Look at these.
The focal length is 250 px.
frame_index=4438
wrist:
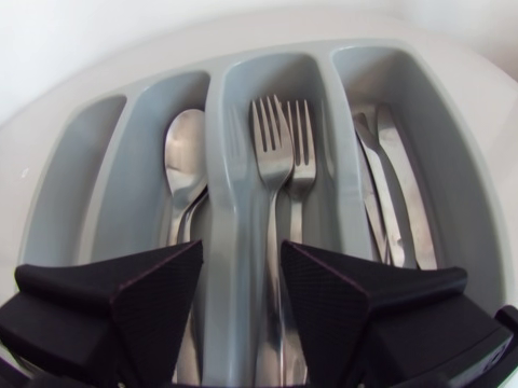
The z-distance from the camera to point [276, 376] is 9.9 centimeters.
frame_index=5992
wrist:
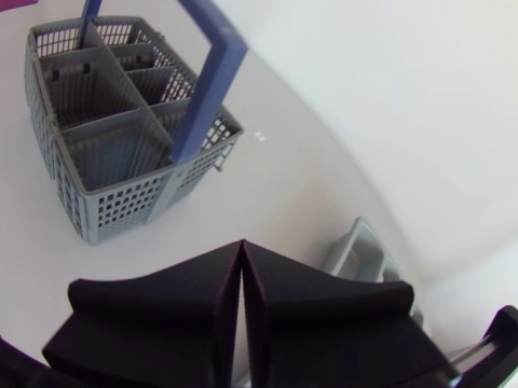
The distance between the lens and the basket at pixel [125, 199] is 15.8 centimeters.
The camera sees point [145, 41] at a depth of 23.0 centimeters.
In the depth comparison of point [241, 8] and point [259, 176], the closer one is point [259, 176].
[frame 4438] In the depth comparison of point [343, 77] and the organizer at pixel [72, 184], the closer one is point [343, 77].
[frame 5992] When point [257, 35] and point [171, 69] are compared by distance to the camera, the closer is point [171, 69].
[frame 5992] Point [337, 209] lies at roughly 46.1 centimeters from the camera.
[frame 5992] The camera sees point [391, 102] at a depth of 50.9 centimeters.
